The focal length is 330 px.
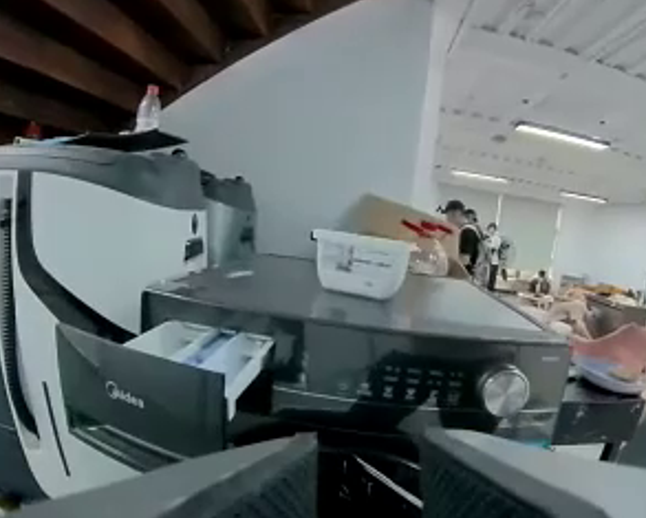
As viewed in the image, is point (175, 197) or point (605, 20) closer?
point (175, 197)

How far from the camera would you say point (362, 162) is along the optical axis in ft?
5.754

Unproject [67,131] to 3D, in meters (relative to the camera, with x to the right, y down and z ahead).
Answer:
(-1.338, -0.656, 1.474)

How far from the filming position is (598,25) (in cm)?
152.7

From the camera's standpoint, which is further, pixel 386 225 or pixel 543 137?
pixel 543 137

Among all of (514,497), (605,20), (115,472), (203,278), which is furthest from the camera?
(605,20)

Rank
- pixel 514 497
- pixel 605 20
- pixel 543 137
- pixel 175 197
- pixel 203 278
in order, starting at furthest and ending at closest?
pixel 543 137 → pixel 605 20 → pixel 175 197 → pixel 203 278 → pixel 514 497

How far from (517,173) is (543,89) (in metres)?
2.302

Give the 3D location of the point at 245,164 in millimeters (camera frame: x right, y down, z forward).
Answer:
(-421, -511, 1759)

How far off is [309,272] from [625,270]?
21.333 feet

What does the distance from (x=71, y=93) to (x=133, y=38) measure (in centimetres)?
41.5

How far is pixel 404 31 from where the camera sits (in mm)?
1628

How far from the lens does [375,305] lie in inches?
19.41

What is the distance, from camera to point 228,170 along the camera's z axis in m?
1.765

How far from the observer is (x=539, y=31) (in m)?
1.860

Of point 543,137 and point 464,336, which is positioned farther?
point 543,137

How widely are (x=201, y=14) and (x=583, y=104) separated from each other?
11.114 ft

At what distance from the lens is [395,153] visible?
1.745 m

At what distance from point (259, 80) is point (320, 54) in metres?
0.364

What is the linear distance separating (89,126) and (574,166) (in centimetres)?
551.8

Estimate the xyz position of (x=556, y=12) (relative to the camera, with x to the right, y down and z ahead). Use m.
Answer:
(1.496, -1.657, 1.580)

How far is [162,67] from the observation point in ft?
4.920

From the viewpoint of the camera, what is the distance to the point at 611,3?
1.287 m
